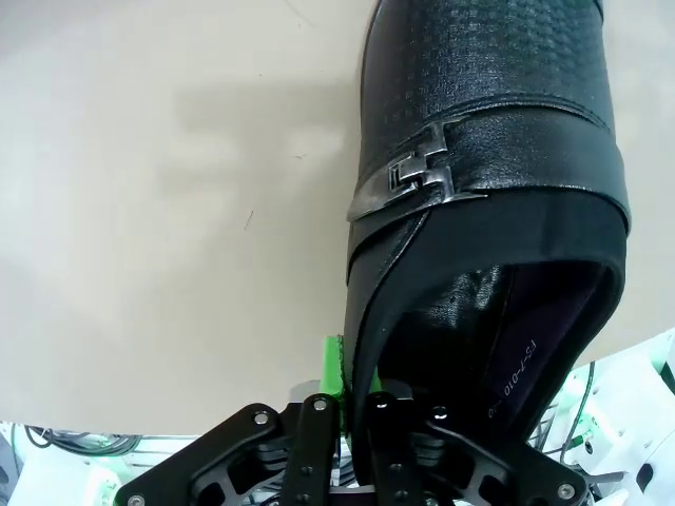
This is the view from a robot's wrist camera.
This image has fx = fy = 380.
Depth order question: does the spot at <121, 298> come after the metal buckle at pixel <423, 174> going away from the camera? (yes/no)
Answer: Yes
Of the spot at <304, 237> and the spot at <305, 40>, which is a longer way from the camera?
Answer: Looks like the spot at <304, 237>.
Range to the spot at <82, 97> (m)?
Answer: It's about 0.138 m away.
Please give distance of the metal buckle at pixel <423, 174> from the spot at <35, 222>. [m]
Answer: Just about 0.192 m.
Camera distance of the spot at <427, 219> (m)?
Answer: Looks like 0.083 m.
How far off is the spot at <160, 101> from whoever took this picture (m)?
Answer: Approximately 0.144 m.
How far back from the lens is the spot at <35, 222> (m)?
Answer: The camera is 0.156 m from the spot at <35, 222>.
Checking: how far is the spot at <121, 298> from the spot at <427, 219> (m)?
Answer: It's about 0.163 m.
